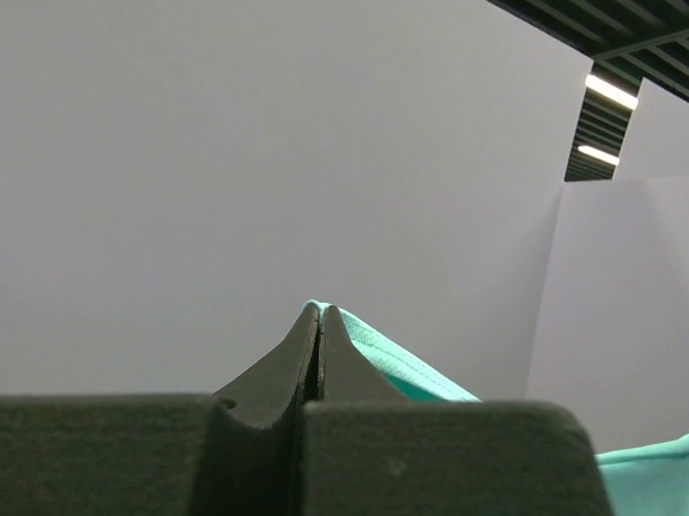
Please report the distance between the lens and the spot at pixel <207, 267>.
72.5 cm.

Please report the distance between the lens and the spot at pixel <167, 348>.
71.9 cm.

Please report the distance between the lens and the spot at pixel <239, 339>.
76.7 cm.

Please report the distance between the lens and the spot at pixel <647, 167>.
99.9 cm.

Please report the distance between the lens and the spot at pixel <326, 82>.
74.8 cm.

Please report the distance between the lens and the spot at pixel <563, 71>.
96.7 cm.

